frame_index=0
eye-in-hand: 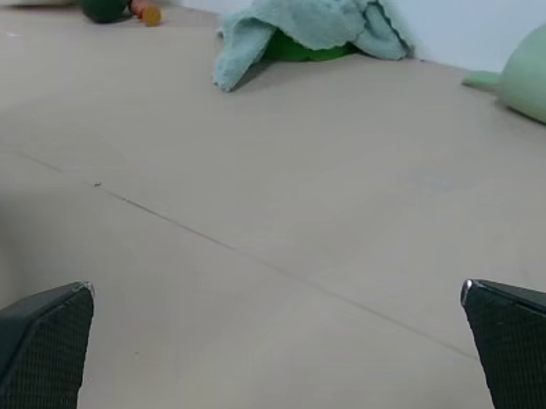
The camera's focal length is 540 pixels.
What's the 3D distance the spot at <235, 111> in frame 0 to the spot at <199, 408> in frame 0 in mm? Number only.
284

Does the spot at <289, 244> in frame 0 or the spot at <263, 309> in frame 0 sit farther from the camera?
spot at <289, 244> in frame 0

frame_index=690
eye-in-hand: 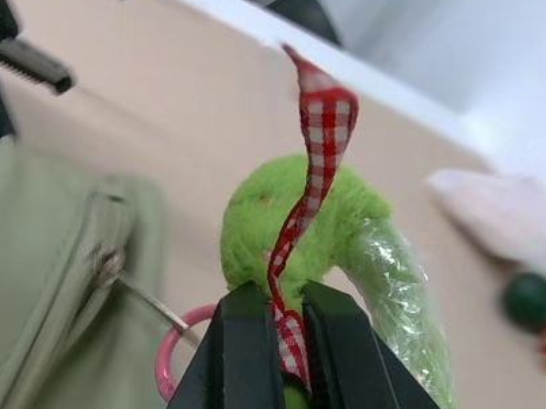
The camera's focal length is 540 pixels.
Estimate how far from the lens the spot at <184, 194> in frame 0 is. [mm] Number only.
327

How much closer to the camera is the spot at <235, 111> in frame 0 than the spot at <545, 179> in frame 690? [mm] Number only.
270

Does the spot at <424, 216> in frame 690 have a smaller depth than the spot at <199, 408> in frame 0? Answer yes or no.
No

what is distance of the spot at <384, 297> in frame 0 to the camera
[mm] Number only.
255

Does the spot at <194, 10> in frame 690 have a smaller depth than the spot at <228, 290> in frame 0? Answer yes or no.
No

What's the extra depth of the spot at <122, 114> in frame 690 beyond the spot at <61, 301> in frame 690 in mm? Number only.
303

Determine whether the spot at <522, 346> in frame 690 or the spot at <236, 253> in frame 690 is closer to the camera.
spot at <236, 253> in frame 690

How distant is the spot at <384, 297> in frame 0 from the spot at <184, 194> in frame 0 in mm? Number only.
138

